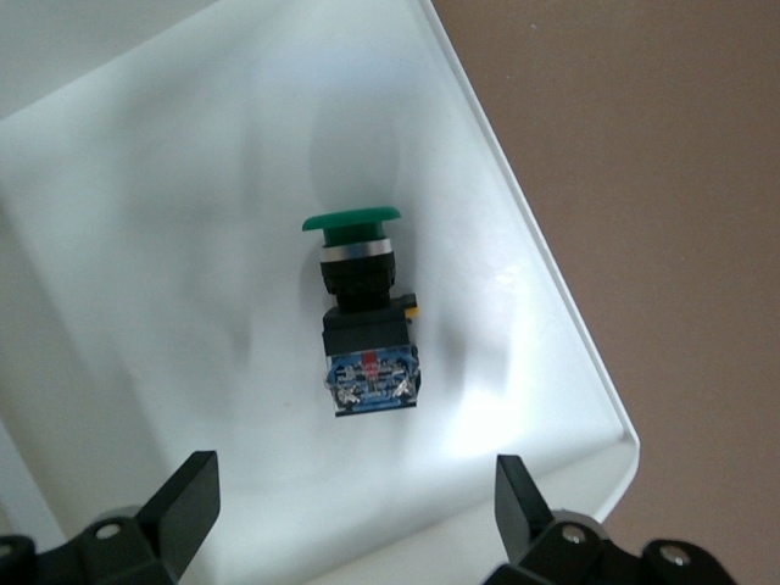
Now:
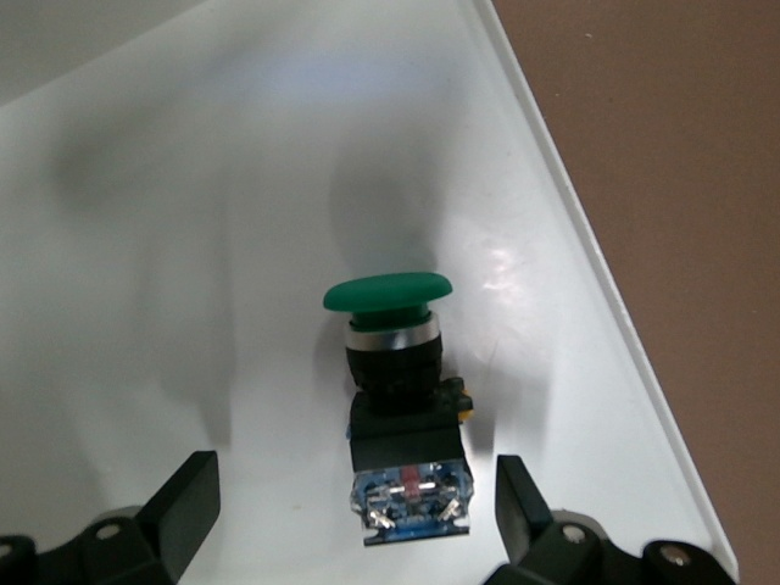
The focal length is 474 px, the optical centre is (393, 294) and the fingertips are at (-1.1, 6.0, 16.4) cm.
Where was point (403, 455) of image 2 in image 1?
[363, 342]
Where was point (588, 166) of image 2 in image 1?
[533, 133]
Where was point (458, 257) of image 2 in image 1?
[410, 200]
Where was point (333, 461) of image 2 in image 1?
[315, 365]
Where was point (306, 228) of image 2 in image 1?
[290, 177]
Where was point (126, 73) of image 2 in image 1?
[155, 59]
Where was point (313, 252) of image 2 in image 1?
[297, 196]
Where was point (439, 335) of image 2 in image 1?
[392, 252]
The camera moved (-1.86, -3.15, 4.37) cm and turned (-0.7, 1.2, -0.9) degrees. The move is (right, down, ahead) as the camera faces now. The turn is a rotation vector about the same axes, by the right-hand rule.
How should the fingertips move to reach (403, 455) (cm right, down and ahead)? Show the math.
Match in image 1: (363, 342)
Lens distortion: small
Corrected for the turn = (363, 342) rotated by (0.7, -1.2, 0.9) degrees = (352, 336)
Shift in y = 336 - 455 = -119 px
Pixels from centre = 336 - 294 = 42 px
Depth = (focal length * move down - pixels from centre * move ahead) / shift = (474 * (-3.15) - 42 * 4.37) / (-119) = (-1493.1 - 183.54) / (-119) = -1676.64 / (-119) = 14.1 cm
Right of the camera = (x - centre x) * depth / focal length = (403 - 393) * 14.1 / 474 = 0.3 cm
Down from the camera = (y - centre y) * depth / focal length = (455 - 294) * 14.1 / 474 = 4.8 cm
From the fingertips = (right, down, depth) - fingertips = (0.3, 4.8, 14.1) - (-1.1, 6.0, 16.4) = (1.4, -1.2, -2.3) cm
Is that point where the fingertips would close? maybe
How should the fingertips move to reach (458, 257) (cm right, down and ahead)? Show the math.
Match in image 1: (410, 200)
Lens distortion: small
Corrected for the turn = (410, 200) rotated by (0.7, -1.2, 0.9) degrees = (402, 194)
Shift in y = 194 - 257 = -63 px
Pixels from centre = 194 - 294 = -100 px
Depth = (focal length * move down - pixels from centre * move ahead) / shift = (474 * (-3.15) - (-100) * 4.37) / (-63) = (-1493.1 - (-437)) / (-63) = -1056.1 / (-63) = 16.8 cm
Right of the camera = (x - centre x) * depth / focal length = (458 - 393) * 16.8 / 474 = 2.3 cm
Down from the camera = (y - centre y) * depth / focal length = (257 - 294) * 16.8 / 474 = -1.3 cm
From the fingertips = (right, down, depth) - fingertips = (2.3, -1.3, 16.8) - (-1.1, 6.0, 16.4) = (3.4, -7.3, 0.4) cm
Is that point where the fingertips would close? no
